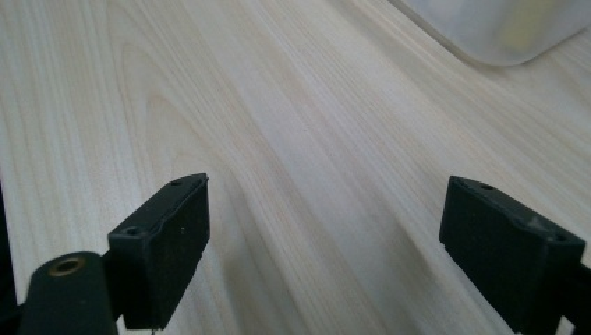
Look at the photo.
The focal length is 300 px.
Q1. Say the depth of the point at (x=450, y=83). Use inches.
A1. 5.9 in

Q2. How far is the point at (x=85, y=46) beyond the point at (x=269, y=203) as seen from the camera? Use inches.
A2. 1.7 in

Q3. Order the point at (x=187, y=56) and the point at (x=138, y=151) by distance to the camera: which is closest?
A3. The point at (x=138, y=151)

